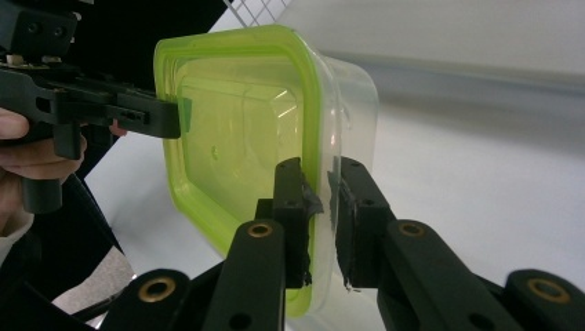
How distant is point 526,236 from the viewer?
16.2 centimetres

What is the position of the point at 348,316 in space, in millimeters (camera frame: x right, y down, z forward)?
(36, 95, 188)

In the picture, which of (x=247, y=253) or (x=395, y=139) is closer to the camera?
(x=247, y=253)

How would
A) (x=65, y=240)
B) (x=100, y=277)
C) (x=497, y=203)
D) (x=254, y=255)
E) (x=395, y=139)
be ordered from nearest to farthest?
(x=254, y=255) < (x=497, y=203) < (x=395, y=139) < (x=65, y=240) < (x=100, y=277)

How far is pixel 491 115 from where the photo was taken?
20.4 cm

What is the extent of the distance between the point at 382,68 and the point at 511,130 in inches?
4.79

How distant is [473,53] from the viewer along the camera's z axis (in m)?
0.217

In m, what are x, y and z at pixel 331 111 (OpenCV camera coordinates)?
(0.012, -0.017, 0.092)

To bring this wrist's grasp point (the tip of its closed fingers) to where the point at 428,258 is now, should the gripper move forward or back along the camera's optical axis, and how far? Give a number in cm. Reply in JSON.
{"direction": "back", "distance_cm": 5.3}

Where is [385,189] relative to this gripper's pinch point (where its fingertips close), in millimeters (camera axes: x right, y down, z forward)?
(59, 11, 105)

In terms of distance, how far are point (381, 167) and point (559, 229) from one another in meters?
0.107

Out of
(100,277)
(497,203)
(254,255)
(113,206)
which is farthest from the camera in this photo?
(100,277)

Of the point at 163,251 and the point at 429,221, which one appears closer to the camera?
the point at 429,221

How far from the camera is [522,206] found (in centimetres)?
17.0

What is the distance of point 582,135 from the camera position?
17.1 centimetres

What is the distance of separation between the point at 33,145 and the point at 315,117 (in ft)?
0.790

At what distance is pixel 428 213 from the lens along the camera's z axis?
19.4 centimetres

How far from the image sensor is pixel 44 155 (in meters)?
0.228

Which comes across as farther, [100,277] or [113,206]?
[100,277]

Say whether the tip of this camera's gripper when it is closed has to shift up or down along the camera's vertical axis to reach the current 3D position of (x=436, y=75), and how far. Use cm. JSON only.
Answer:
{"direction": "up", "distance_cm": 8.0}

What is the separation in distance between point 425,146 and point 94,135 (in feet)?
0.847

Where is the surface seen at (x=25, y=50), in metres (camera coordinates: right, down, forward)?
(-0.179, -0.077, 0.201)

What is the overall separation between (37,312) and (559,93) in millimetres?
569

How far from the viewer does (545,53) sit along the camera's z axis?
0.623 ft

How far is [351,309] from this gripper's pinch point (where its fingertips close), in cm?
11.8

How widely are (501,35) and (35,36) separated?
32.4 cm

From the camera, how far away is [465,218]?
0.595 ft
